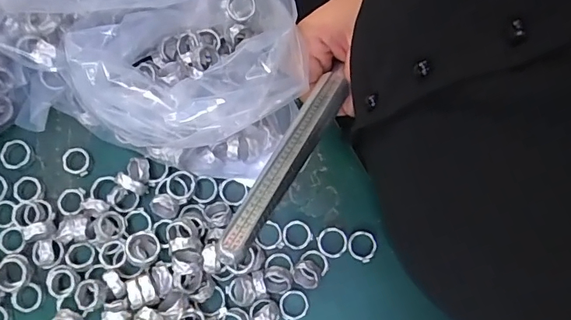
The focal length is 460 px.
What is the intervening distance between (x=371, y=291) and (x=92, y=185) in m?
0.221

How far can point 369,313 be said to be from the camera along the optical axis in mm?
329

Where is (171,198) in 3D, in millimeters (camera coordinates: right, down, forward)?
(-82, 28, 334)

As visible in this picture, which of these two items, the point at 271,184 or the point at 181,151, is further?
the point at 181,151

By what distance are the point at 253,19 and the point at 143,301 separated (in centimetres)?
21.6

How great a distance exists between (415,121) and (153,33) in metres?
0.197

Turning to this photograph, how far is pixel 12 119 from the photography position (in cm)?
35.5

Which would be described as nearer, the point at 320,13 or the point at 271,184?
the point at 271,184

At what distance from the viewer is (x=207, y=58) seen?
33.9 centimetres

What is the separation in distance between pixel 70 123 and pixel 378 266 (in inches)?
10.26

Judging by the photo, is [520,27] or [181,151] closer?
[520,27]

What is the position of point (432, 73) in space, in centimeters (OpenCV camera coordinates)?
(7.4, -4.3, 23.1)

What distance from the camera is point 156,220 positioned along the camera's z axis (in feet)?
1.124

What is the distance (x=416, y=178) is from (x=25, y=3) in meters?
0.287

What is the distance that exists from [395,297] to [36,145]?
29.6 centimetres

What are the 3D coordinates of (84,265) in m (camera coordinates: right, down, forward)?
(-0.144, 0.075, 0.330)

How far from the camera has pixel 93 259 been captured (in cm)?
33.3

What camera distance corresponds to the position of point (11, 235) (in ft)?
1.116

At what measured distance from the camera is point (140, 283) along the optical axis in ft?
1.047

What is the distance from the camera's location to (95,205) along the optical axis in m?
0.329

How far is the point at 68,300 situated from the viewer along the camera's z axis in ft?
1.074
